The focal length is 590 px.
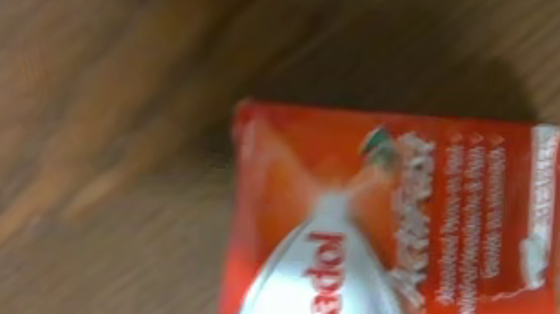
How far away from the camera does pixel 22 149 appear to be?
0.639 feet

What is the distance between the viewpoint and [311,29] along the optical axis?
177 millimetres

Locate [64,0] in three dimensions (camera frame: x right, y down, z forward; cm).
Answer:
(-6.5, -4.8, 19.4)

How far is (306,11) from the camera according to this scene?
17.7 cm

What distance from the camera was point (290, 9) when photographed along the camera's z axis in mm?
178

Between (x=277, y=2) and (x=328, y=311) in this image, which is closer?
(x=328, y=311)

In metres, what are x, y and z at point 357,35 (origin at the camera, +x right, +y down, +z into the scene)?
(0.023, -0.036, 0.174)

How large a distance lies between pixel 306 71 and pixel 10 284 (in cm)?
11.3

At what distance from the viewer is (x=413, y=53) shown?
17.1cm

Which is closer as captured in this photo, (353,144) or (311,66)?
(353,144)

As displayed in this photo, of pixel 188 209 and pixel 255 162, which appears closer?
pixel 255 162

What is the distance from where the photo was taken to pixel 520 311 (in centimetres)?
13.1

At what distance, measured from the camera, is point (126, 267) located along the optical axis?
186mm

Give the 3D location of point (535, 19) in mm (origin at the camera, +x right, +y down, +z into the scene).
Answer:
(74, -40, 164)

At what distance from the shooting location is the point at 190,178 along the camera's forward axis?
0.18m

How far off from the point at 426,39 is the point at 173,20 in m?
0.08

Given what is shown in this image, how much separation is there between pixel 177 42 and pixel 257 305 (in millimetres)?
86

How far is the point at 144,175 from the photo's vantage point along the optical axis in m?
0.19

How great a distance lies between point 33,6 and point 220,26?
0.06 m

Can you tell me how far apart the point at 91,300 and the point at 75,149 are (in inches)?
1.83

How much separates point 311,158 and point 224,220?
0.158ft
